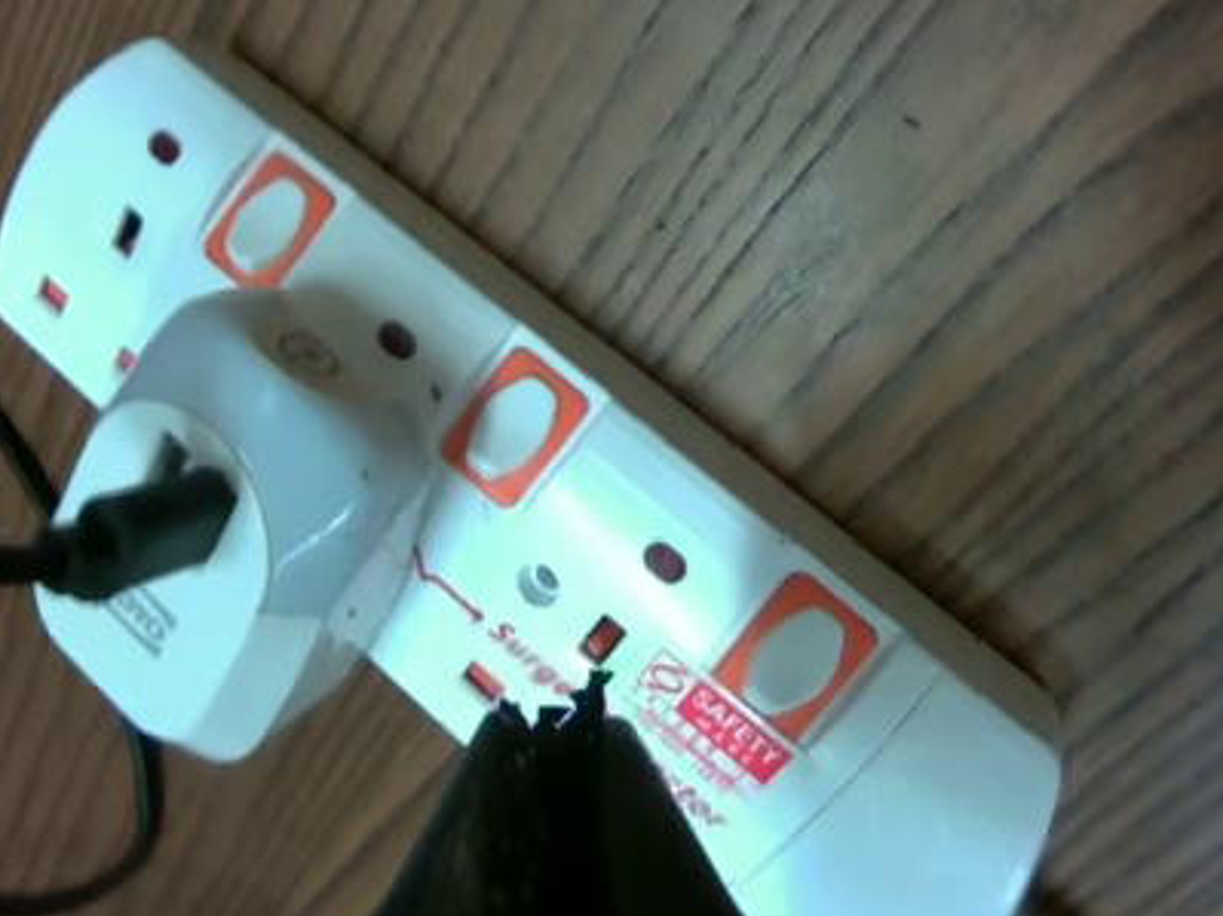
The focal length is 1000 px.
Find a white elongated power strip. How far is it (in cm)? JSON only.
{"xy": [626, 556], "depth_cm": 14.9}
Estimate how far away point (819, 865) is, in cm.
14.5
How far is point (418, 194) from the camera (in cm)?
17.9
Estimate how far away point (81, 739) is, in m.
0.25
